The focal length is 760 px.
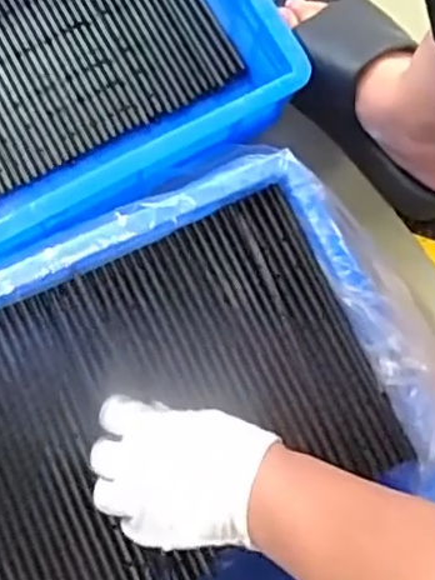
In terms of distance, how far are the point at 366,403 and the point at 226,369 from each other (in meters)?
0.105

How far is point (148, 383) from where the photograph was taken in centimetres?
58.9

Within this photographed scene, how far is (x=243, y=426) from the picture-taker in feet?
1.707

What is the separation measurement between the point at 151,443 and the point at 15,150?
30.5 cm

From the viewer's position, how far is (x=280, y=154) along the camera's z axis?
589 mm

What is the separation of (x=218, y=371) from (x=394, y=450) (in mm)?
138

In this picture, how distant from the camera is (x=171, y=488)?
1.622 feet

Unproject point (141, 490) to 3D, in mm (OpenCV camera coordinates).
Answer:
(-49, 125, 499)

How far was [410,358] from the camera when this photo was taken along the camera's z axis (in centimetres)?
55.5

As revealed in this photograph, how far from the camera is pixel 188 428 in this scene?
1.712ft

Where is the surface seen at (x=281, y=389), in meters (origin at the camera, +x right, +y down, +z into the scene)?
(0.047, 0.073, 0.598)

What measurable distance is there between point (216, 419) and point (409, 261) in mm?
272

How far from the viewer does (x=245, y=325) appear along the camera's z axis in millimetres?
602

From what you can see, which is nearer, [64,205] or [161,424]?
[161,424]

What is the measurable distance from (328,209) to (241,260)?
77mm

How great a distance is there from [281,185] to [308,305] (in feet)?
0.310

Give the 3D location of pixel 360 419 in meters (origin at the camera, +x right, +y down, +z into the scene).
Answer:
(0.104, 0.093, 0.592)

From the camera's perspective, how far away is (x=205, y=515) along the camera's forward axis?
493mm

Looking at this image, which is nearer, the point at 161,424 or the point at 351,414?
the point at 161,424

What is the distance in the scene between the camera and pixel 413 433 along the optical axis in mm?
579

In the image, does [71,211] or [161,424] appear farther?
[71,211]
